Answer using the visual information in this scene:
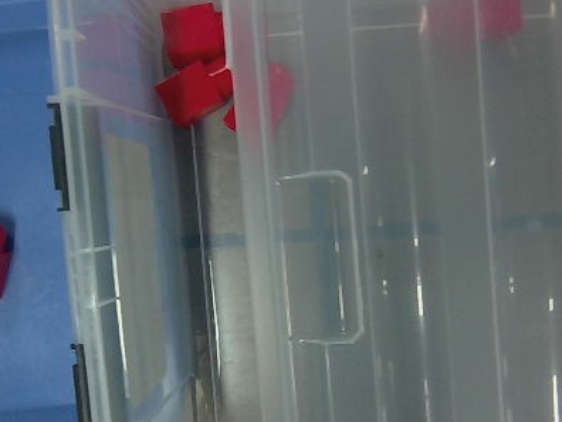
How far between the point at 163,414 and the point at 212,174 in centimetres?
17.4

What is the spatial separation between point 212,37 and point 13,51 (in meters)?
0.153

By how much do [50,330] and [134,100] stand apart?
199 mm

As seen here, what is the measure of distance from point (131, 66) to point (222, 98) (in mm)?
74

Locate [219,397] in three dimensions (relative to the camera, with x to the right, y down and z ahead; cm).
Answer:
(-4.7, 14.1, 49.2)

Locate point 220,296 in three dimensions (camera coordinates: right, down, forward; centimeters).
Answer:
(-4.5, 6.4, 49.0)

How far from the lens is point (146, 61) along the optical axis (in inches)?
17.33

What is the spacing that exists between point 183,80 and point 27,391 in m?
0.264

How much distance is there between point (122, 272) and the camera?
0.359 m

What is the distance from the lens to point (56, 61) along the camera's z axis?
323mm

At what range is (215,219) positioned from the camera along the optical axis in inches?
19.26

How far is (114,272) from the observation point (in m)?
0.347

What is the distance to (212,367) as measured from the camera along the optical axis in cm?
49.2

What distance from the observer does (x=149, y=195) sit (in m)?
0.416

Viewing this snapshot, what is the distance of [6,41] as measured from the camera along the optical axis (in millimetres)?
485

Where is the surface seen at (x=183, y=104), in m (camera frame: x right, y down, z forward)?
(-0.066, -0.073, 0.452)

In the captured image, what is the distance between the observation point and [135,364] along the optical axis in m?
0.369
